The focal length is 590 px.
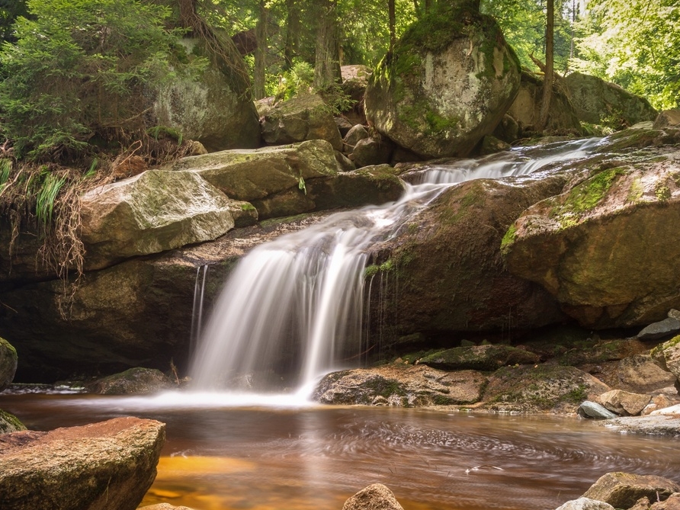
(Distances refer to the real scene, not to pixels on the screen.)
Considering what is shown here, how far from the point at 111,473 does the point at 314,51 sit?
18289mm

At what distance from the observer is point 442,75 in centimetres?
1235

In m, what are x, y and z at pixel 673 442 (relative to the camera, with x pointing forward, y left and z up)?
(4.65, -2.57, -1.45)

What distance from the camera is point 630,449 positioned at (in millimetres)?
4509

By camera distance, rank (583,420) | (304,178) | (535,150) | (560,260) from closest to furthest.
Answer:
1. (583,420)
2. (560,260)
3. (304,178)
4. (535,150)

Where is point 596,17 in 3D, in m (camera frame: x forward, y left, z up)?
(23.31, -9.93, 9.22)

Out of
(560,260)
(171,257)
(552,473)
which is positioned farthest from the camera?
(171,257)

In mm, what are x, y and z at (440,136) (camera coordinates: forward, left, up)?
(12251, -2052, 2442)

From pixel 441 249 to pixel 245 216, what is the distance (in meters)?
3.61

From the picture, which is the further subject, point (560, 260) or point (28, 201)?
point (28, 201)

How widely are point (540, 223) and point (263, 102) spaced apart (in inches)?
402

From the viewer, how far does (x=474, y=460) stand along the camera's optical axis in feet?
14.2

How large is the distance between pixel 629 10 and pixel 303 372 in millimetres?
15046

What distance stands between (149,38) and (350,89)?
6849mm

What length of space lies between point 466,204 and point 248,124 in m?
6.23

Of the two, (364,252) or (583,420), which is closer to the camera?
(583,420)

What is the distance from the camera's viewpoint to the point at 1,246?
8734mm

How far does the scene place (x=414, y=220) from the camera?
8487 mm

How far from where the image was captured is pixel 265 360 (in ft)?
27.6

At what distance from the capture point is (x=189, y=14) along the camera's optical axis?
1191cm

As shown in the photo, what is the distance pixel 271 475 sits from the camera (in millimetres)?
3907

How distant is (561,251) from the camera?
7.03m

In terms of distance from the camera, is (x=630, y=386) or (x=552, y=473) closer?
(x=552, y=473)
